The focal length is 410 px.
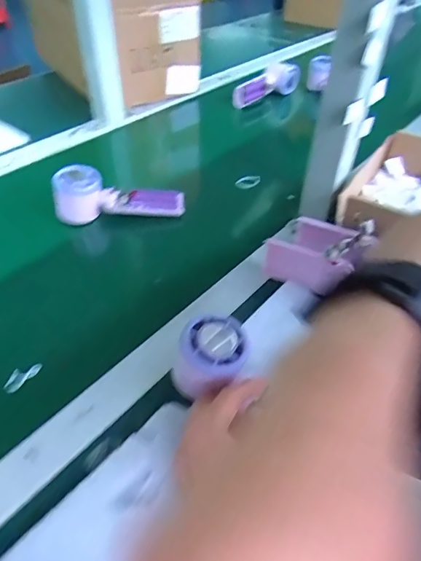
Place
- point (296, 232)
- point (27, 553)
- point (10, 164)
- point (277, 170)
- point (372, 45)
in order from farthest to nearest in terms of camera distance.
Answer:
point (277, 170)
point (10, 164)
point (296, 232)
point (372, 45)
point (27, 553)

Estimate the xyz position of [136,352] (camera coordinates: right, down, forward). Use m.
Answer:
(-0.071, 0.069, 0.391)

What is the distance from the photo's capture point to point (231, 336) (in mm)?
328

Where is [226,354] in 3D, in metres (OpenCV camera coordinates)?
(0.013, 0.058, 0.317)

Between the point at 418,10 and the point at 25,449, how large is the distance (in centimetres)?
218.1

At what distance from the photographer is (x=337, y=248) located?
1.346ft

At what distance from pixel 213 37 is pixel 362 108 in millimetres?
1124

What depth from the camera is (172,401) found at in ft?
1.14

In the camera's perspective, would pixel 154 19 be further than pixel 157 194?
Yes

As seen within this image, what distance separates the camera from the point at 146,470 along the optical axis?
1.018 ft

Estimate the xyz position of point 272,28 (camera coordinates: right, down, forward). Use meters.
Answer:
(0.201, -0.821, 1.326)

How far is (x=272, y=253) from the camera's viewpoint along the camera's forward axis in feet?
1.50

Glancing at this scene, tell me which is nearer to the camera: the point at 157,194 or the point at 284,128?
the point at 157,194

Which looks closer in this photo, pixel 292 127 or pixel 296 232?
pixel 296 232

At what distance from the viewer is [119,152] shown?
793 millimetres

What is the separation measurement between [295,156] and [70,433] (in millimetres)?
1285

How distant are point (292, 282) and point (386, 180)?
251 mm

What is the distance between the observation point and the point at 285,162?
1472 millimetres

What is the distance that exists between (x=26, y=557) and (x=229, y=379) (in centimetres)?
17.9

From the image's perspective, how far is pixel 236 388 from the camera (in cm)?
30.7

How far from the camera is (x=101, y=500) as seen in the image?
29.6 centimetres

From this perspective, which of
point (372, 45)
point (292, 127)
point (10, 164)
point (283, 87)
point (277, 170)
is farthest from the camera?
point (277, 170)

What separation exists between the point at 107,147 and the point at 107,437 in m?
0.58
